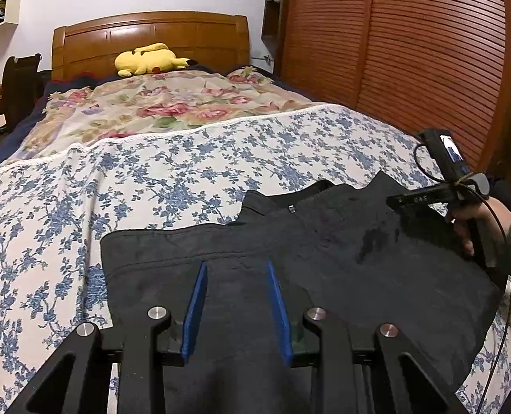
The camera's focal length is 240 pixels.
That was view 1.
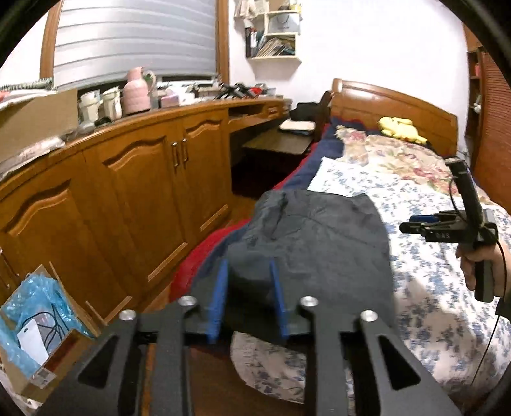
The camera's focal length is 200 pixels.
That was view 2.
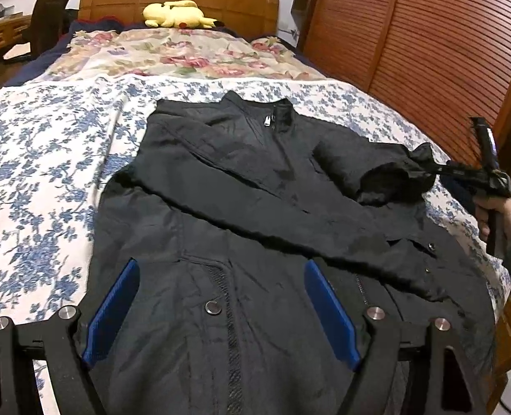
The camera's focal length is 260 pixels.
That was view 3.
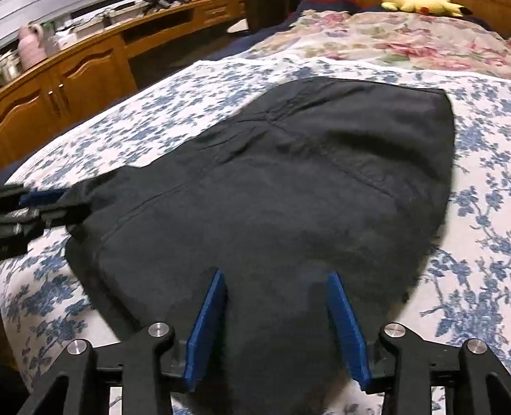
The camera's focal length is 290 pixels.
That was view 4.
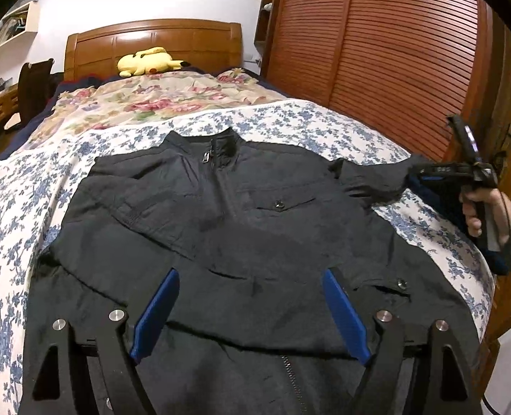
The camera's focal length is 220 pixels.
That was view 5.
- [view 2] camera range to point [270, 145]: 44.2 in
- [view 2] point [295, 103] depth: 65.7 in
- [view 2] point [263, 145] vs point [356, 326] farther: Point [263, 145]
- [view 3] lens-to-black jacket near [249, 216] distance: 10.0 in
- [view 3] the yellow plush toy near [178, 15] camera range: 41.2 in
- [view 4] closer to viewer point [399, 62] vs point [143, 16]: Point [399, 62]
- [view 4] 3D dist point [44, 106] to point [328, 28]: 43.6 in
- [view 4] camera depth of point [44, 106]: 31.9 in
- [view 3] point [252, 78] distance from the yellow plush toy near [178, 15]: 33.9 in
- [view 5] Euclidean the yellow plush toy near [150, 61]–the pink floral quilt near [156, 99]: 21.3 in
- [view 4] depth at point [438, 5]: 33.1 in
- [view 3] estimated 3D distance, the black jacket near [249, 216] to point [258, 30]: 63.1 in
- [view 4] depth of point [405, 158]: 7.7 in
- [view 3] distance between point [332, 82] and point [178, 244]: 30.2 in
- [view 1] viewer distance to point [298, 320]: 3.2 in
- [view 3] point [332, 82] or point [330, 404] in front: Point [330, 404]
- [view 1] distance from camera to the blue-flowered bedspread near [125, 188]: 12.9 in
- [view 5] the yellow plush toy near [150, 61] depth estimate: 39.4 in
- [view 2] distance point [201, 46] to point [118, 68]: 26.5 in
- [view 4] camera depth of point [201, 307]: 3.6 in
